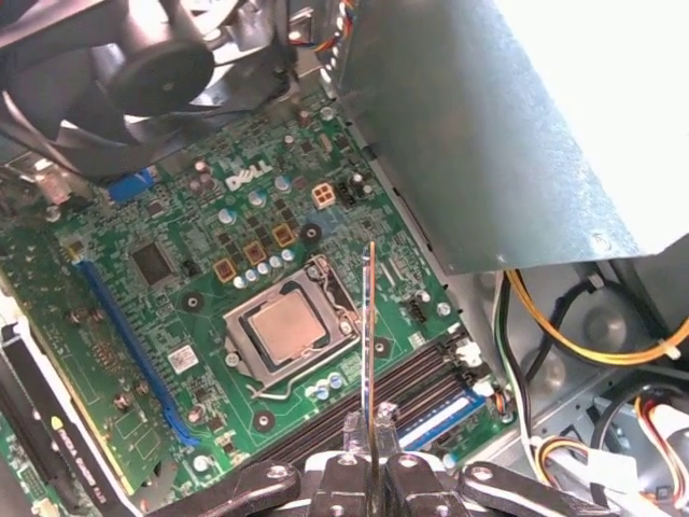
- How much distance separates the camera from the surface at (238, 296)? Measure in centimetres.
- 23.5 centimetres
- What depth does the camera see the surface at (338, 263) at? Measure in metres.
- 0.243 metres
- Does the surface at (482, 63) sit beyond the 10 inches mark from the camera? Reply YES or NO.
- NO
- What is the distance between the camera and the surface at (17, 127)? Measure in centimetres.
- 12.3 centimetres
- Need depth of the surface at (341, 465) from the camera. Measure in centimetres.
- 10.4 centimetres
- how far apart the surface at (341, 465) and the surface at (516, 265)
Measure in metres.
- 0.114 metres
